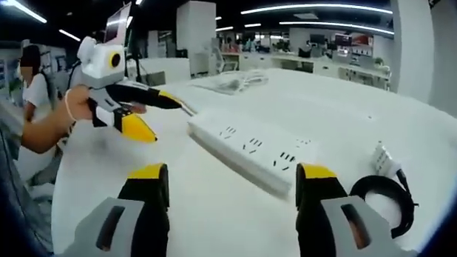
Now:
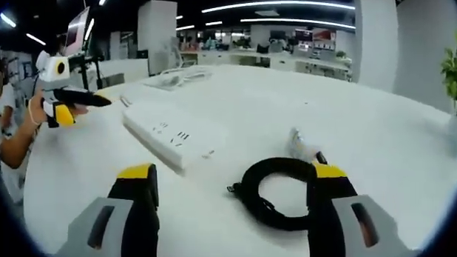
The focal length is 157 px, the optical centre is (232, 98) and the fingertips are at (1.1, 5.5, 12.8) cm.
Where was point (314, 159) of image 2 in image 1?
[395, 176]
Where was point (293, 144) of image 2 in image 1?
[380, 162]
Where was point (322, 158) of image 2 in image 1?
[402, 175]
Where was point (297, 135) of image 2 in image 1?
[385, 154]
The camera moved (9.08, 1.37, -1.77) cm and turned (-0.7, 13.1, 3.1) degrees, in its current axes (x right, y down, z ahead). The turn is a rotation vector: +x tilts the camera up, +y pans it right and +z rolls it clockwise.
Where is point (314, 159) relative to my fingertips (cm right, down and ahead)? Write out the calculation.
Match in image 1: (395, 176)
Lens distortion: too large to triangulate
Depth ≈ 16.3 cm
Right of the camera ≈ 10.1 cm
Down from the camera ≈ 7.5 cm
Offset = (right, down, depth) − fingertips = (10.1, 7.5, 16.3) − (1.1, 5.5, 12.8) = (9.0, 2.0, 3.5) cm
Between the fingers? no
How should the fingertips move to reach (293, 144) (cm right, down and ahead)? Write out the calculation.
Match in image 1: (380, 162)
Lens distortion: too large to triangulate
Depth ≈ 18.7 cm
Right of the camera ≈ 7.9 cm
Down from the camera ≈ 6.0 cm
Offset = (right, down, depth) − fingertips = (7.9, 6.0, 18.7) − (1.1, 5.5, 12.8) = (6.8, 0.5, 5.9) cm
Between the fingers? no
